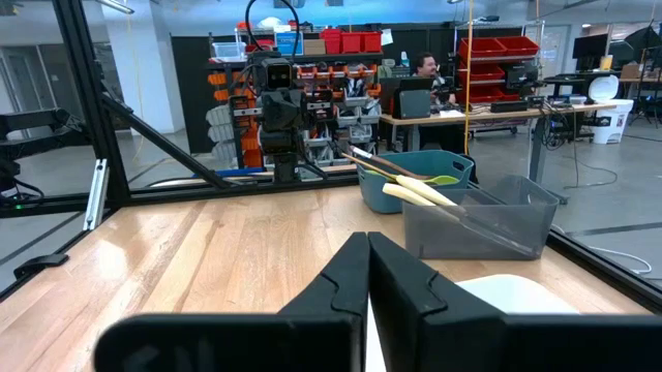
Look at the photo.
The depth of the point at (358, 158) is 26.8in.
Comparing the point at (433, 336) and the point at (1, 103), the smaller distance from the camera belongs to the point at (433, 336).
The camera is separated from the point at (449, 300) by 2.4in.
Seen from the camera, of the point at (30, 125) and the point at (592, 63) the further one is the point at (592, 63).
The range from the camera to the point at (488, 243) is 17.1in.
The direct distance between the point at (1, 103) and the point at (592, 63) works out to 299.9in.
